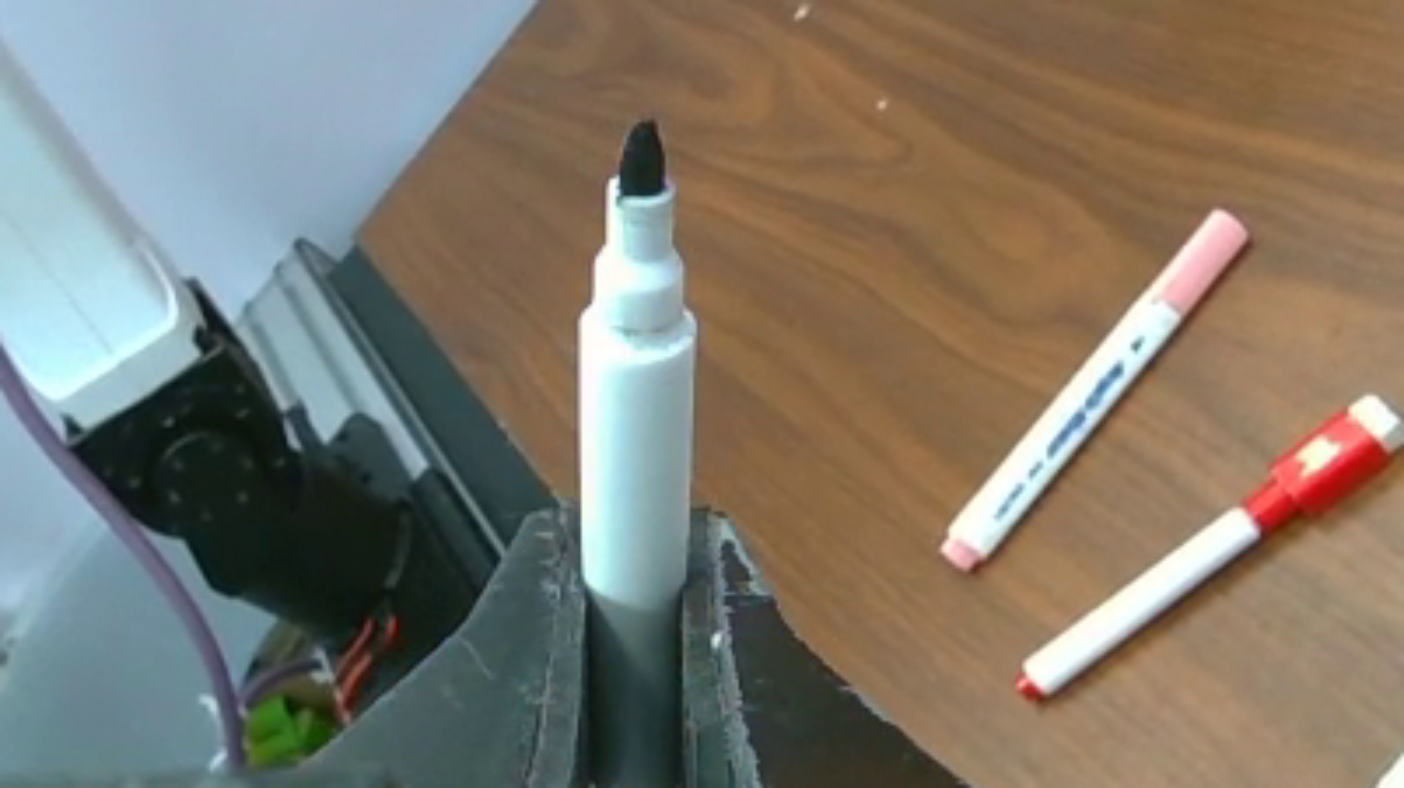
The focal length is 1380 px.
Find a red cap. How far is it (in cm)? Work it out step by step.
Location: (1360, 443)
Endpoints: (1254, 520), (1394, 415)
Size in pixels = sqrt((1394 - 1254)**2 + (520 - 415)**2) = 175 px
Real size ~ 4.0 cm
Distance = focal length * real size / size in pixels = 1380 * 4.0 / 175 = 31.5 cm
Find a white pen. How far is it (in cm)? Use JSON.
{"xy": [635, 337], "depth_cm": 10.9}
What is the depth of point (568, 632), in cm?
10.7
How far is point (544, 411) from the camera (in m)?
0.571
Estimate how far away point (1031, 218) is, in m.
0.440
